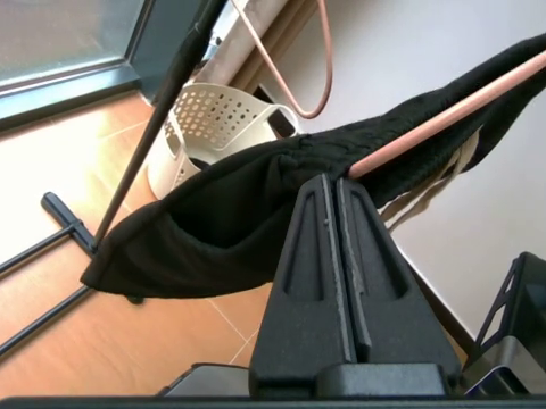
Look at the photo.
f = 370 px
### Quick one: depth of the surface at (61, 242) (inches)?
41.9

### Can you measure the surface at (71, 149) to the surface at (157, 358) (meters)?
0.691

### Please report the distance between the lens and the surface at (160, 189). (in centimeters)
120.8

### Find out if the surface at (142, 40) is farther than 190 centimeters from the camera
No.

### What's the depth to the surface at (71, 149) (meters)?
1.202

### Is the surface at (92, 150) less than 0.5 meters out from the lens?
No.

